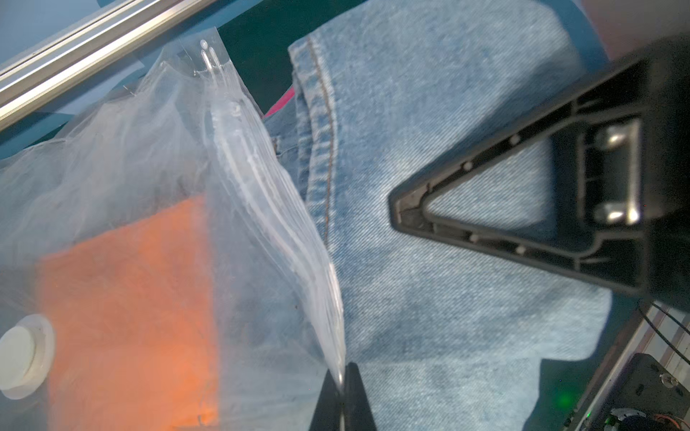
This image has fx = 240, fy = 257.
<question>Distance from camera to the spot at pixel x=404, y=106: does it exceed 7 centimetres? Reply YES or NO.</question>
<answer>YES</answer>
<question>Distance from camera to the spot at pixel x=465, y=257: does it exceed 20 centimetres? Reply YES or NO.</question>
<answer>NO</answer>
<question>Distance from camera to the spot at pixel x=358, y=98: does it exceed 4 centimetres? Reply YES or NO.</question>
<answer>YES</answer>
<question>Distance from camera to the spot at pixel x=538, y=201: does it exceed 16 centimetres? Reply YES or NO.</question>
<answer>NO</answer>
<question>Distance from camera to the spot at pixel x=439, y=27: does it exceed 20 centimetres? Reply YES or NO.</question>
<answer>NO</answer>
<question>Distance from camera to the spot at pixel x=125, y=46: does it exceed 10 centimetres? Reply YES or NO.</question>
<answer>YES</answer>
